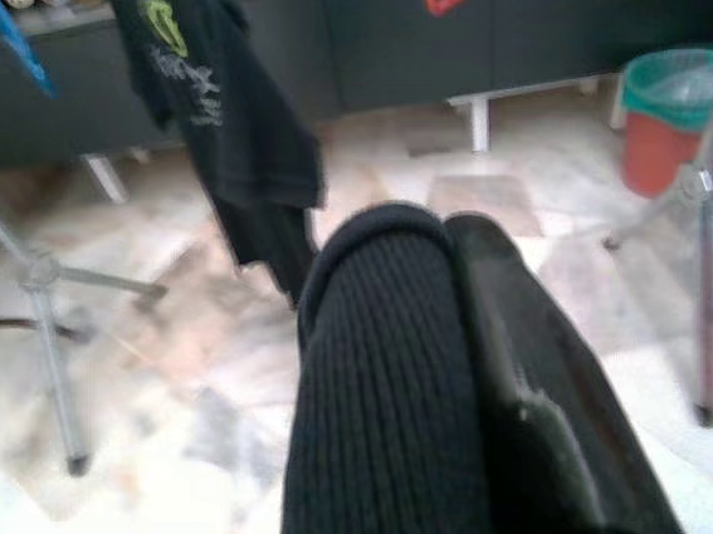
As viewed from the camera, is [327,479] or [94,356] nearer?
[327,479]

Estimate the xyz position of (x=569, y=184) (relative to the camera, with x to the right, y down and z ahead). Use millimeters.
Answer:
(521, -204, 1239)

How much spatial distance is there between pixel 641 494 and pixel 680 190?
2.810 feet

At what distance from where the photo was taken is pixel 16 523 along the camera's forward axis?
0.85 metres

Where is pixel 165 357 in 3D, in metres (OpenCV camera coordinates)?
(-0.397, 0.187, 1.054)

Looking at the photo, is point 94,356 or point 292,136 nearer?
point 292,136

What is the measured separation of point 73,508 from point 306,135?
2.505 ft

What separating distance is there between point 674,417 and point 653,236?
0.43 m

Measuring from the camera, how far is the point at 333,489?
6.4 centimetres

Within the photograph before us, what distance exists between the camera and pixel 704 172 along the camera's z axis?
72.8cm

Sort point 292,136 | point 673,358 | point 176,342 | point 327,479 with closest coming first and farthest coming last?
point 327,479
point 292,136
point 673,358
point 176,342

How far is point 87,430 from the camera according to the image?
95.7 cm

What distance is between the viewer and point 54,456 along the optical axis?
36.47 inches

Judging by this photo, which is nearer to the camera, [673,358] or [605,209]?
[673,358]

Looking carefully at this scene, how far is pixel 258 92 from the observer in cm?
48.3

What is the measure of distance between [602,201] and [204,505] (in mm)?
1041

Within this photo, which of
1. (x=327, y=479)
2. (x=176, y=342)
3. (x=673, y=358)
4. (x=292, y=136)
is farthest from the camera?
(x=176, y=342)

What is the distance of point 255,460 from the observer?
865 mm

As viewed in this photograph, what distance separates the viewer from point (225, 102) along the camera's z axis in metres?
0.48

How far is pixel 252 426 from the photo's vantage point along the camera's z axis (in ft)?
2.99

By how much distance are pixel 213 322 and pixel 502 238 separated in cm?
107.5

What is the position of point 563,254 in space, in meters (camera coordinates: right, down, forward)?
(0.441, -0.028, 1.079)

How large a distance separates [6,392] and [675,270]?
138.4 cm
